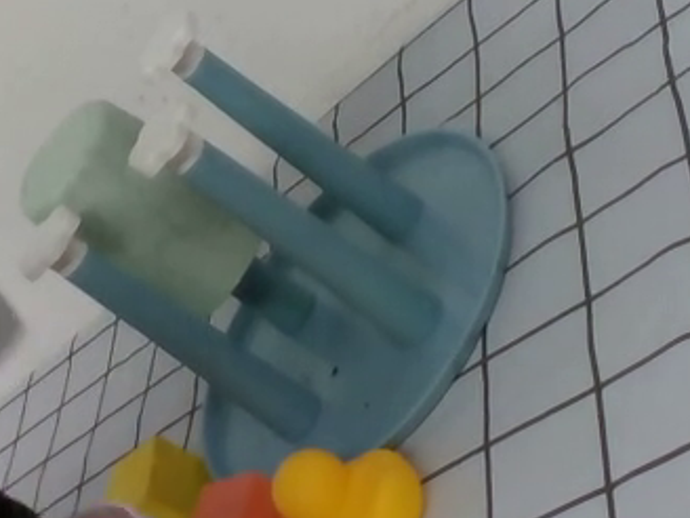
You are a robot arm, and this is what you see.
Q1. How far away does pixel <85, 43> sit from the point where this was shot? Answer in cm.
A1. 62.3

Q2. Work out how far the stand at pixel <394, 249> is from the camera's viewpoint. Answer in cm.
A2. 50.7

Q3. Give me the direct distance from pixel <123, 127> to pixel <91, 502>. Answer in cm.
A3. 23.5

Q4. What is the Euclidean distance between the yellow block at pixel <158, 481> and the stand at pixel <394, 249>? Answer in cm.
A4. 13.5

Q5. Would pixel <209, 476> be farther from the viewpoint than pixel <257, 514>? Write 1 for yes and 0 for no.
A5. 1

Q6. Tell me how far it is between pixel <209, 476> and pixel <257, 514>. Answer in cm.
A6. 9.1

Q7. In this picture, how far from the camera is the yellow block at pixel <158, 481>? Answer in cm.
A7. 51.6

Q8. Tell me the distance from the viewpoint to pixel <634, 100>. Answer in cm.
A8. 44.9

